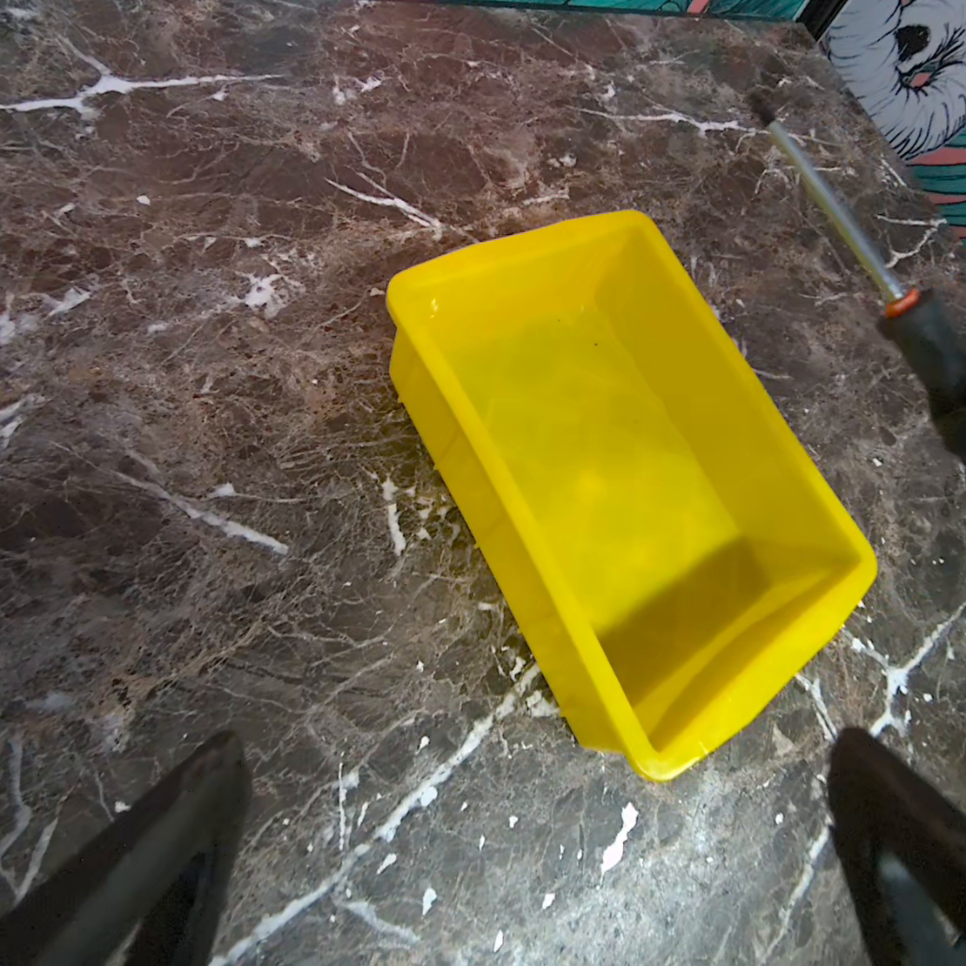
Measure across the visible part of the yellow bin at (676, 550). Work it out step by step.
Actual size ≈ 24.7 cm
Edges: (514, 235), (759, 712)
Size in the image = √((759 − 514)² + (712 − 235)²) = 536 px
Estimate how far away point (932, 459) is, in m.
0.481
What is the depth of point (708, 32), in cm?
64.5
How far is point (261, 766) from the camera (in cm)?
24.7
